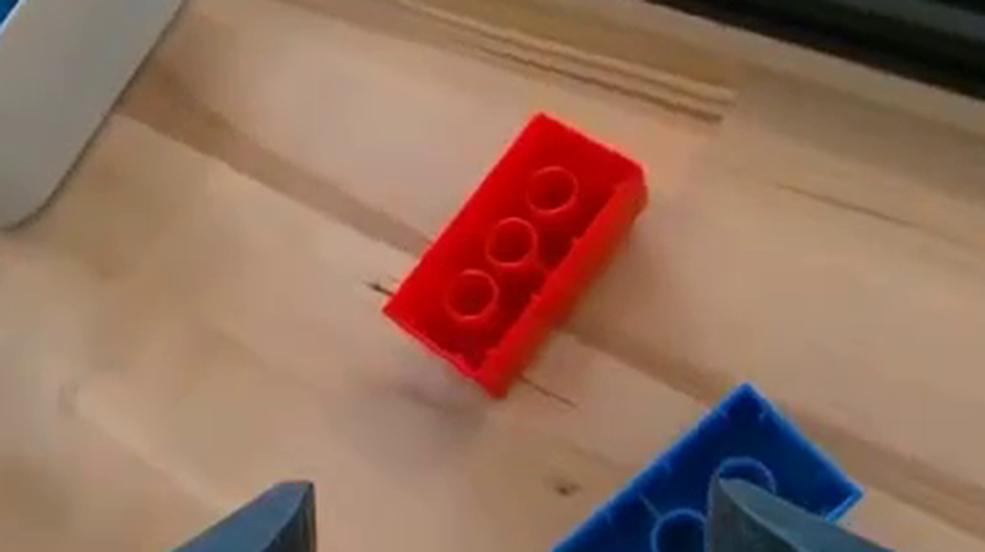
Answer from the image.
Input: gripper to the blue brick at x=683, y=540: go left or go right? Answer in JSON.
Output: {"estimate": "right"}
Input: Tell me the along-axis distance from the gripper's tips to the blue brick at x=683, y=540. Report lengths in mm. Answer in JSON.
Output: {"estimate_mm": 59}
Input: How far to go forward till I'm level with the red brick at x=513, y=245 in mm? Answer in JSON.
Output: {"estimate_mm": 111}
